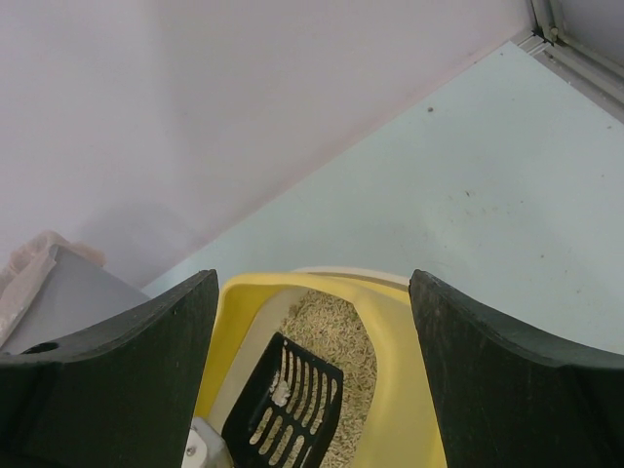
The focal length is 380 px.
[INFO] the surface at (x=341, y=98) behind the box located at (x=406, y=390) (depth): 37.7 cm
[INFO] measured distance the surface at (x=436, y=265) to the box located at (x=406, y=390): 22.5 cm
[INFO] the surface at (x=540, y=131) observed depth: 46.5 cm
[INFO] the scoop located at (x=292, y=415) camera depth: 29.3 cm
